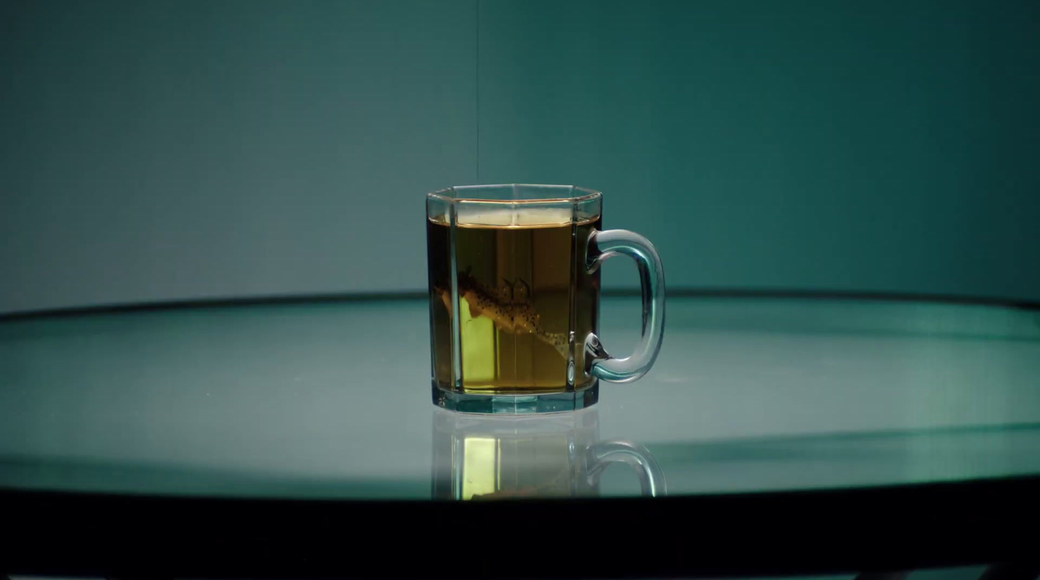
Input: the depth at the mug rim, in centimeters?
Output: 86.1
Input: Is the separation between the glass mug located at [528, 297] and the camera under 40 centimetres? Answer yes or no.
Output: no
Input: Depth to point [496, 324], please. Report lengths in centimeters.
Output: 82.8
